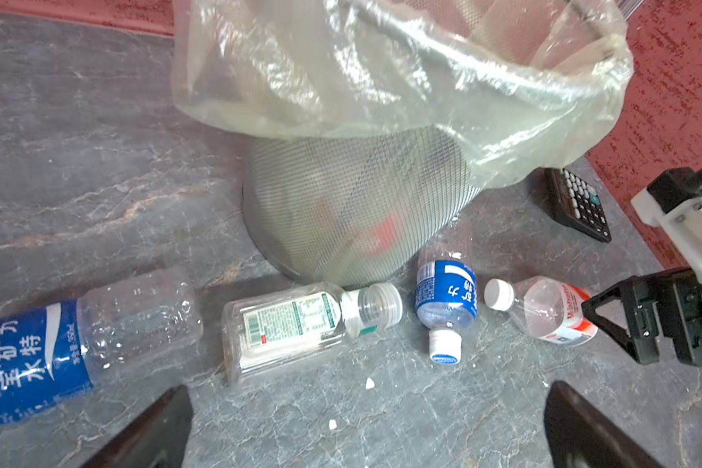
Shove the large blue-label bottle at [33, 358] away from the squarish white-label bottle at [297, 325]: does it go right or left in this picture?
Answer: left
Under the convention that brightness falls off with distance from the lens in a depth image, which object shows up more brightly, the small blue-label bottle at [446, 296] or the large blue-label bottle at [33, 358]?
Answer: the large blue-label bottle
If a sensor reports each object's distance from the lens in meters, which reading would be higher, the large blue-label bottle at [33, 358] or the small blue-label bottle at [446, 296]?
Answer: the small blue-label bottle
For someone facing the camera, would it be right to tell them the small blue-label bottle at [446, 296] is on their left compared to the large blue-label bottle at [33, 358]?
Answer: yes
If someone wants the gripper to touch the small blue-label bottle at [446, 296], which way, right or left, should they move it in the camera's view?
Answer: right
